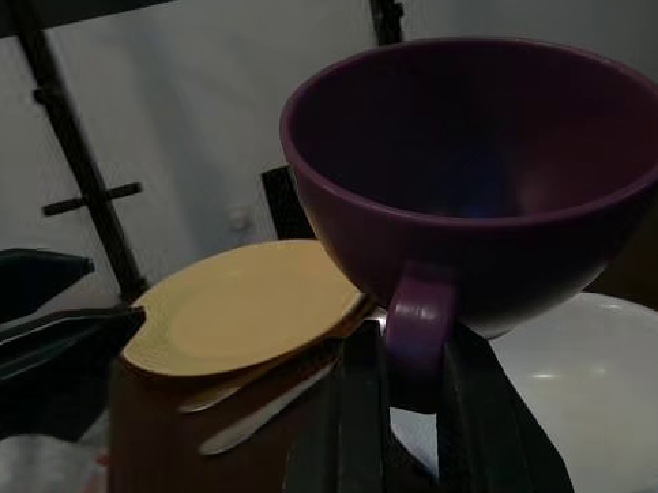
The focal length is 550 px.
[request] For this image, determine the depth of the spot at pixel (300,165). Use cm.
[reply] 11.1cm
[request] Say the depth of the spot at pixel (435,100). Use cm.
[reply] 16.6cm
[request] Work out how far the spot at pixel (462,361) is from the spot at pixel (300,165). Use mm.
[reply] 50mm
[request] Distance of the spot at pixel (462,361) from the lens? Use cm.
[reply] 8.8cm
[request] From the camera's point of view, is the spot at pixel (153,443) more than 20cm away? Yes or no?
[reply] Yes
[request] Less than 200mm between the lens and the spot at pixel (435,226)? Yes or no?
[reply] Yes
